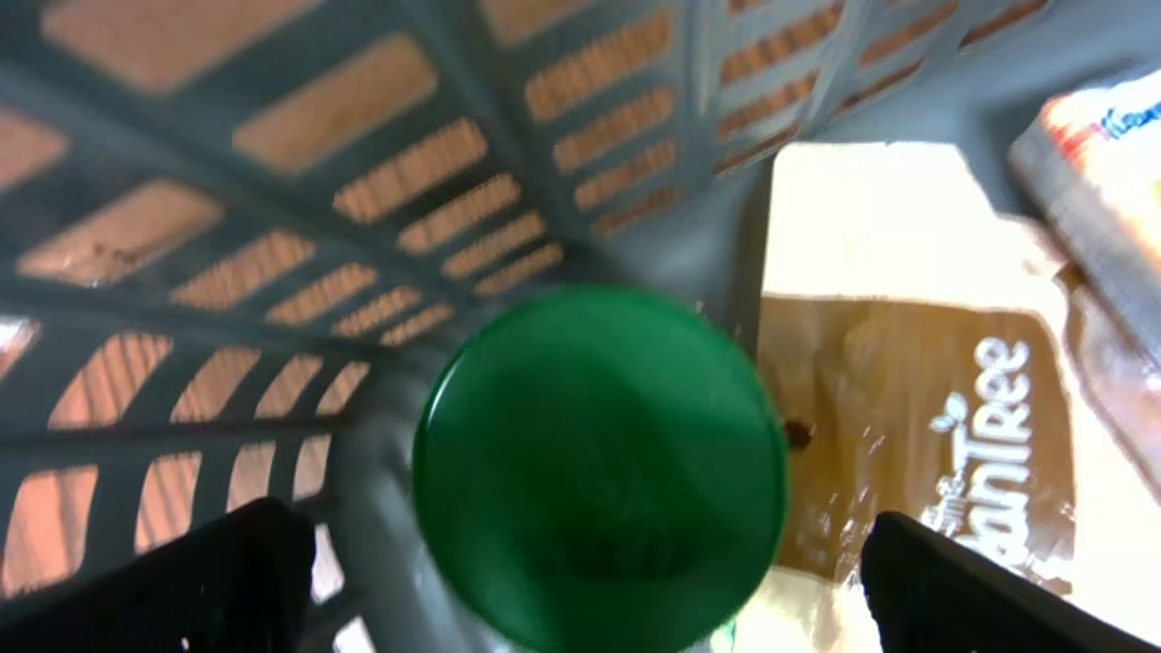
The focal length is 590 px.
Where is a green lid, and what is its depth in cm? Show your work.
Location: (603, 443)
Opposite edges: (414, 470), (784, 470)
Apparent size = 784 - 414 = 370 px
Actual size: about 6.5 cm
Distance = focal length * actual size / apparent size = 590 * 6.5 / 370 = 10.4 cm
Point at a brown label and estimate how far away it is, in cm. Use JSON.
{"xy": [917, 381], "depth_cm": 13.7}
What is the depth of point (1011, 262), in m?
0.140
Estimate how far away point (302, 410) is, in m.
0.162
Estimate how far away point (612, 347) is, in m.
0.103
